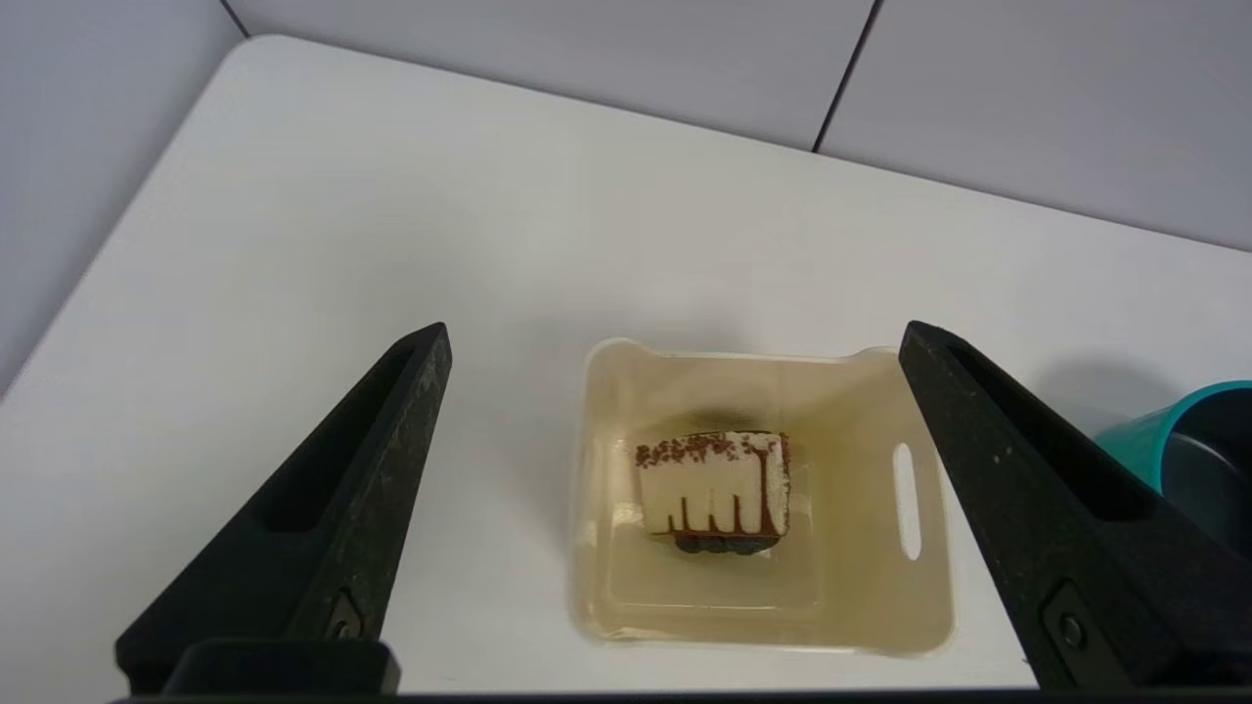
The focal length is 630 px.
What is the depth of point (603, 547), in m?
0.315
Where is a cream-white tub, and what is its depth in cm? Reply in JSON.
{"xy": [879, 597], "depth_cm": 26.7}
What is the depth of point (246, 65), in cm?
42.6
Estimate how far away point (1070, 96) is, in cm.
31.7
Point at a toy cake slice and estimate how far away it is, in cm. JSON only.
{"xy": [714, 484], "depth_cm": 27.5}
